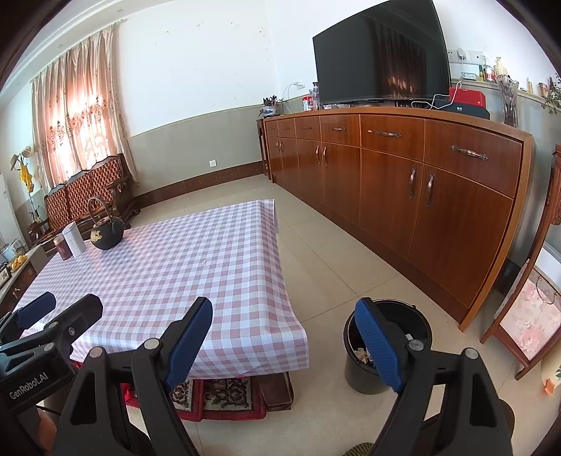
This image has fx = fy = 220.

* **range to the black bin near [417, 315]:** 0.486 m
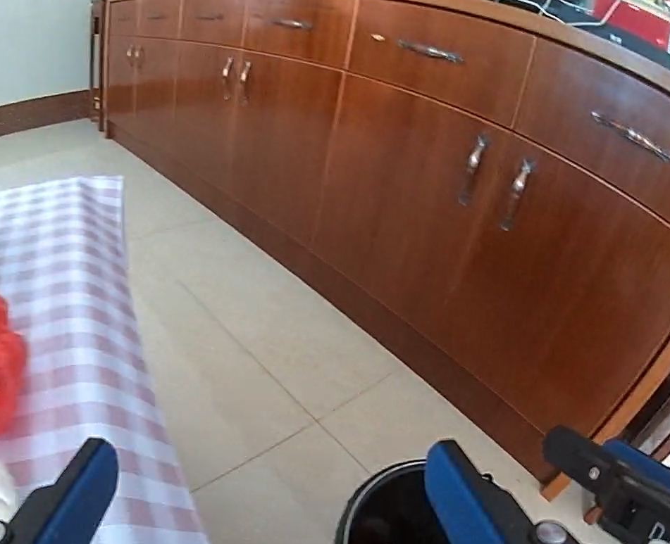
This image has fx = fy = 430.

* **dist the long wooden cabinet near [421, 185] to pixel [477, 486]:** 0.755 m
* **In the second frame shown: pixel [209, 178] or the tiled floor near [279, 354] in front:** the tiled floor near [279, 354]
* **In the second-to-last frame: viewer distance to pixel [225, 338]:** 0.277 m
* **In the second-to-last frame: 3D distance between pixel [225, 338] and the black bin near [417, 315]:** 0.505 m
